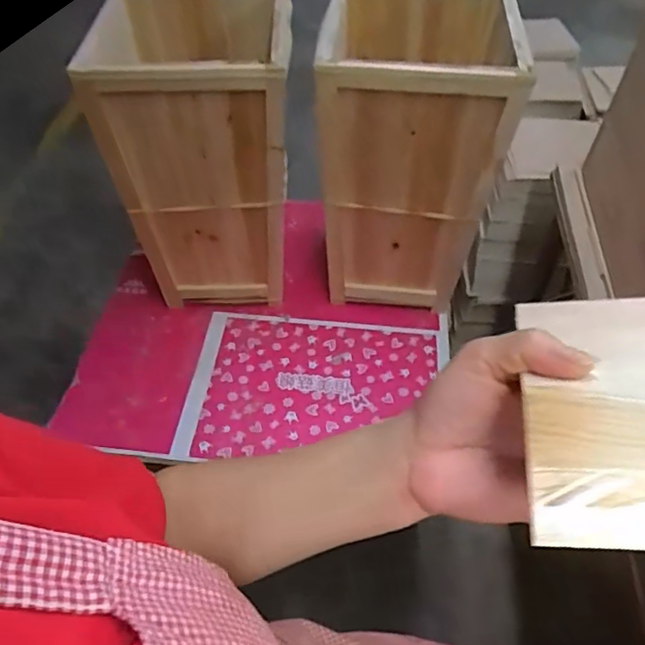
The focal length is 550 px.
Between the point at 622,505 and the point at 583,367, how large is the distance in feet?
0.285

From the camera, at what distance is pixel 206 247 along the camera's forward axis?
866mm

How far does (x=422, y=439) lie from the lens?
304 millimetres

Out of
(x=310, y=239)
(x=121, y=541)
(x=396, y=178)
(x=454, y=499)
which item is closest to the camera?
(x=121, y=541)

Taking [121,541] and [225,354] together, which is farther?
[225,354]

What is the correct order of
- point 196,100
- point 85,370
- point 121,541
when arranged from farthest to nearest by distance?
point 85,370 → point 196,100 → point 121,541

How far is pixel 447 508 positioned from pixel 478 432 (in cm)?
4.3

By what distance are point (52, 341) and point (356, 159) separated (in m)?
1.089

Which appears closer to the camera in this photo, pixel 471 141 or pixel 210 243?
pixel 471 141

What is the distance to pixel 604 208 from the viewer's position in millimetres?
784

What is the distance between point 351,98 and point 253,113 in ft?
0.406

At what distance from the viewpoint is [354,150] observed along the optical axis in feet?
2.570

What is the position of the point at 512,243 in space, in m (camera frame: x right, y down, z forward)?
(0.364, -0.151, 1.060)

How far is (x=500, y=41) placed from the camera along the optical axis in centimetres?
83.6

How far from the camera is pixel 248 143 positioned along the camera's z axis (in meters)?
0.751

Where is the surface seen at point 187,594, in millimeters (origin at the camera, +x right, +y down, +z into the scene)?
(-62, 126, 259)

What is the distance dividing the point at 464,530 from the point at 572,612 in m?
0.231

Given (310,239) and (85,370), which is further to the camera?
(310,239)

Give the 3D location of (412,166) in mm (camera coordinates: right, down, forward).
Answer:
(123, -215, 756)

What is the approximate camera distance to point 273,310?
978 millimetres

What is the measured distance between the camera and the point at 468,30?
81.3cm

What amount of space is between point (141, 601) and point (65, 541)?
1.62 inches

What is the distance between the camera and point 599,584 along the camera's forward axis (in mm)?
1026
